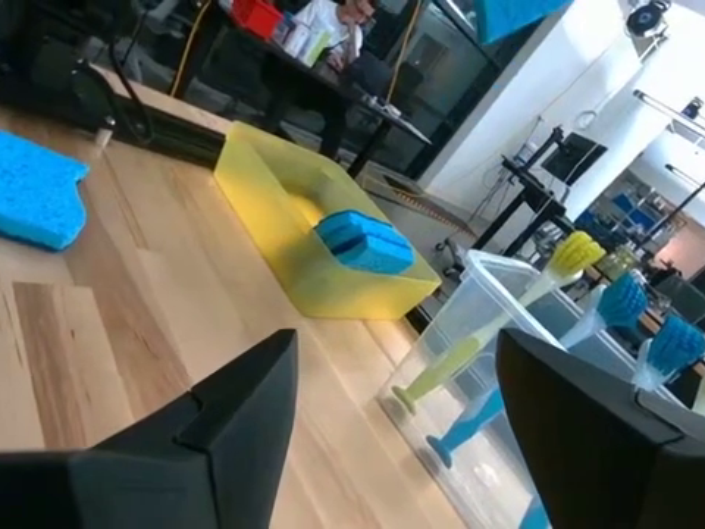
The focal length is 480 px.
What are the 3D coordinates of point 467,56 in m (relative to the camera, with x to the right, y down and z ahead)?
(1.194, -2.149, 4.878)

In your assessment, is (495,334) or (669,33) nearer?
(495,334)

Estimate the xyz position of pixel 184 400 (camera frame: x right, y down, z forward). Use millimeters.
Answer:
(-25, 21, 72)

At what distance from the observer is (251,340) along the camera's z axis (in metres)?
0.371

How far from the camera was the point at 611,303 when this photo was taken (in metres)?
0.430

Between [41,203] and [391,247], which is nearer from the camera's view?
[41,203]

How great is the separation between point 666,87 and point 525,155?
1.830m

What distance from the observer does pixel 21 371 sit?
0.241 metres

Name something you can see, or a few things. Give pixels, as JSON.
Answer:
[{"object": "yellow bin", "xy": [320, 221]}]

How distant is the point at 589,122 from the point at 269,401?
526.6 cm

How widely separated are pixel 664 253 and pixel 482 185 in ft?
6.114

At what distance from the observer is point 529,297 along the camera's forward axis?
1.542 feet

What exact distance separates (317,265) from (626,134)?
16.346 ft

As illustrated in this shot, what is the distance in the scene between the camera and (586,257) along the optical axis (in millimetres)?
459

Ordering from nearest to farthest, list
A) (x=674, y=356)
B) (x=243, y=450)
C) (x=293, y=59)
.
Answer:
(x=243, y=450)
(x=674, y=356)
(x=293, y=59)

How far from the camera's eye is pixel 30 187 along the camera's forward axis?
1.061ft

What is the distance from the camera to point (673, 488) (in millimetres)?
55

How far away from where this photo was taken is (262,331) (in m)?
0.388
